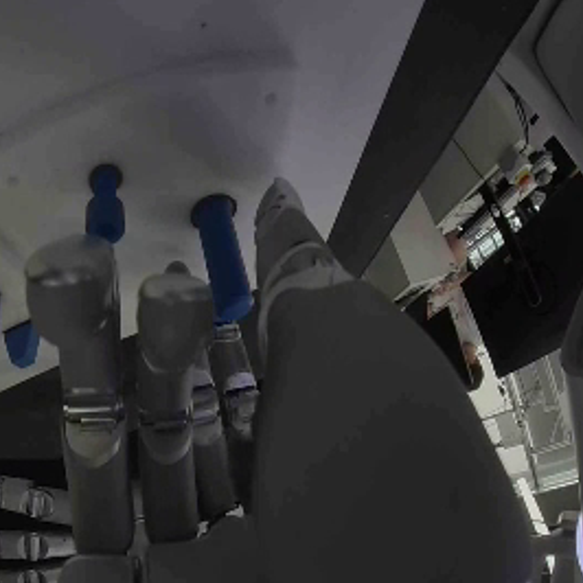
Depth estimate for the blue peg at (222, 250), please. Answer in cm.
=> Close to 11.5 cm.
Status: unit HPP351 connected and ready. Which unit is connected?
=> The connected unit is HPP351.
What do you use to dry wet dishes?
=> A tea towel
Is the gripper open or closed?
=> Partly open
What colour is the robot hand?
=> Grey
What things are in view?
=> A grey robotic hand, some blue pegs, a pale surface with a dark edge, and a cluttered room in the background.
